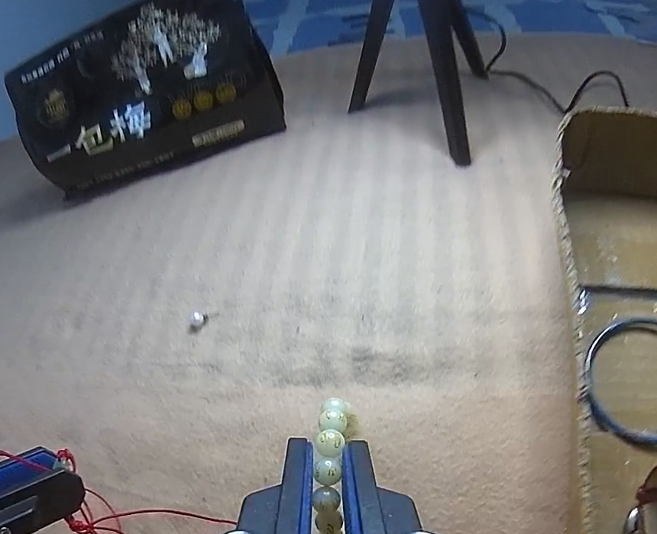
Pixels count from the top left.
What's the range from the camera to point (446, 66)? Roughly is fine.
0.31m or so.

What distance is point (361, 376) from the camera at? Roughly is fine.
Its depth is about 0.24m.

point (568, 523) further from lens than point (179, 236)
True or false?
false

